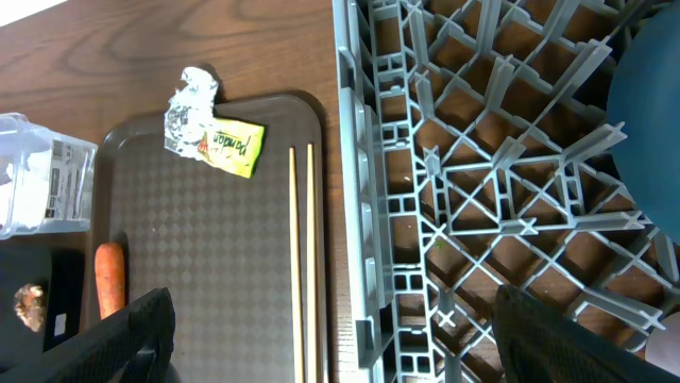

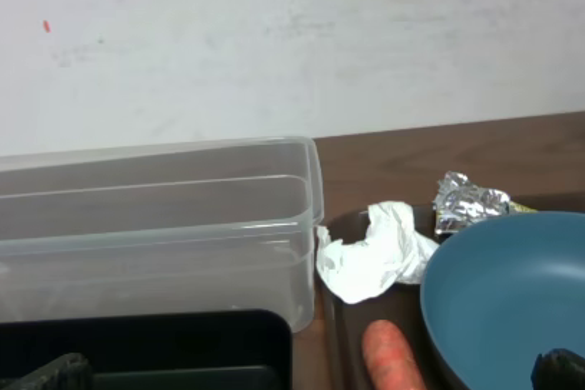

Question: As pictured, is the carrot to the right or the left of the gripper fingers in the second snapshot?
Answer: Right

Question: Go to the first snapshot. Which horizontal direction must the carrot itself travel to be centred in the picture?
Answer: Right

